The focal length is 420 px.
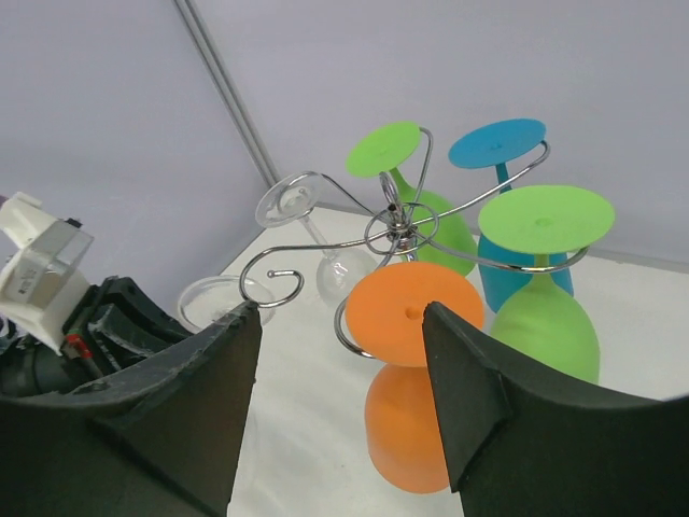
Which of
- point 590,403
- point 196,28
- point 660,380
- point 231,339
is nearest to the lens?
point 590,403

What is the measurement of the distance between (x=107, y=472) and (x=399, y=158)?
0.332m

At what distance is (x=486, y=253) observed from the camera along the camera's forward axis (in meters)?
0.368

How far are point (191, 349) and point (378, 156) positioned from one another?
1.019ft

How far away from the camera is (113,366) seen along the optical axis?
27.8 cm

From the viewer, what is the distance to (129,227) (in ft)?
2.701

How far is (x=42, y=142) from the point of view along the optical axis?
67.9 cm

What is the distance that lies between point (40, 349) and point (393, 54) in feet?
1.937

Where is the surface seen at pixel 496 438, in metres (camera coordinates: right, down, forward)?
(0.029, 0.034, 0.079)

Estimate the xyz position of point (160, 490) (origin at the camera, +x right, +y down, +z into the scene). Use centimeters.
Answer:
(-3.2, 4.0, 7.3)

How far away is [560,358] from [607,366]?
1.006 ft

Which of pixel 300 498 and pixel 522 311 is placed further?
pixel 300 498

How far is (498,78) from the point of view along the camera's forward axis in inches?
22.57

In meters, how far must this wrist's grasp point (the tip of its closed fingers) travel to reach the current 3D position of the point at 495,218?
0.157

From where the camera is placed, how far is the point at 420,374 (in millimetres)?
266

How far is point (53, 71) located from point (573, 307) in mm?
810

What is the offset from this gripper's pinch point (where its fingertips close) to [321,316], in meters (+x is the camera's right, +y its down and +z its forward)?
(-0.041, 0.076, 0.574)

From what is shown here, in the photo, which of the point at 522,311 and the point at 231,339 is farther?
the point at 522,311

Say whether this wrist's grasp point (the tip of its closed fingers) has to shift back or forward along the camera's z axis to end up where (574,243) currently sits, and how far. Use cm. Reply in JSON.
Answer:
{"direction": "forward", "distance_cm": 7.7}

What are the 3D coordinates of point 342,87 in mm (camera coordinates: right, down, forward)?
(-6, -308, 740)

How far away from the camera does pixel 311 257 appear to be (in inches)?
33.37

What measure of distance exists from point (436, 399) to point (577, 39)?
1.746ft

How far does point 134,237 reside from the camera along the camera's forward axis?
83.3 cm

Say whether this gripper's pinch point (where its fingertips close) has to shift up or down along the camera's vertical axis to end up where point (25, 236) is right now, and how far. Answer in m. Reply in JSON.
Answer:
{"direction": "up", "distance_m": 0.032}

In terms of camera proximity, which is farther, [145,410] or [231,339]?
[231,339]

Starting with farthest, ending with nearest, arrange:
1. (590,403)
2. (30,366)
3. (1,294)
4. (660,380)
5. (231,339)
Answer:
(660,380)
(30,366)
(1,294)
(231,339)
(590,403)

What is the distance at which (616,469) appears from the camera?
4.9 cm
